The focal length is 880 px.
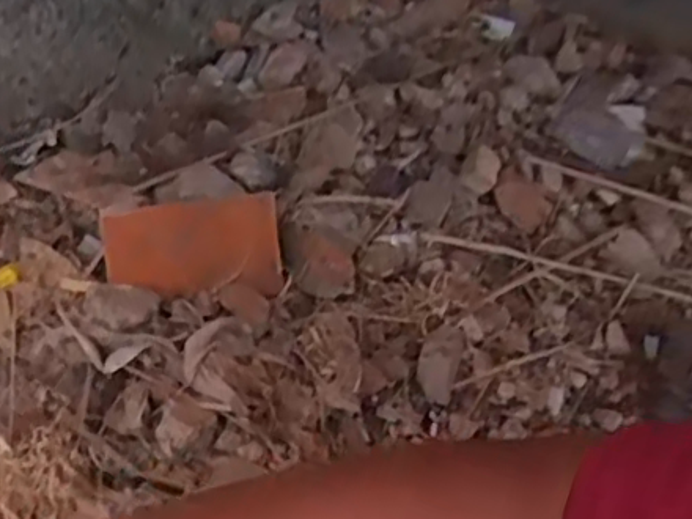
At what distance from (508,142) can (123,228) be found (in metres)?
0.635

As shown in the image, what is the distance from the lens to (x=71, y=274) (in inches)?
39.55

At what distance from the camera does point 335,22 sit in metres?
1.642

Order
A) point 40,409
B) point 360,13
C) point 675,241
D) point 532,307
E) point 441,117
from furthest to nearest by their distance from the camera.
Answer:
point 360,13, point 441,117, point 675,241, point 532,307, point 40,409

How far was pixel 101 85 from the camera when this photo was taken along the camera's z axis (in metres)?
1.322

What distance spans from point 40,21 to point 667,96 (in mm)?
1015

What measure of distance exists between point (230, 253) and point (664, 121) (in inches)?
32.83

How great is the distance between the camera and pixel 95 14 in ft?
4.223

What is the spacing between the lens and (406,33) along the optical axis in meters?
1.774

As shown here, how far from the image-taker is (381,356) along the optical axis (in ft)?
3.346

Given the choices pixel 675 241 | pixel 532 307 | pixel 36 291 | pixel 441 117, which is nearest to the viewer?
pixel 36 291

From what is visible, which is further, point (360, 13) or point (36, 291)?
point (360, 13)

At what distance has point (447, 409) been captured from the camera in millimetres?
1001

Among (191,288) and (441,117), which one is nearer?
(191,288)

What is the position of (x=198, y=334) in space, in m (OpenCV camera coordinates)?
(-0.158, 0.080, 0.938)

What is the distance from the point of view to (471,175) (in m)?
1.215

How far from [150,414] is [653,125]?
98.4cm

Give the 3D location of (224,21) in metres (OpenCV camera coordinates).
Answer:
(-0.199, -0.388, 1.426)

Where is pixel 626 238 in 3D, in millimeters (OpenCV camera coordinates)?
(379, -29, 1209)

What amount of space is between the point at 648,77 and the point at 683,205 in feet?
1.245

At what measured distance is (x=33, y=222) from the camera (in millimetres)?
1116

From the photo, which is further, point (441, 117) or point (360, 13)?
point (360, 13)

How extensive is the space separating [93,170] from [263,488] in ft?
3.069
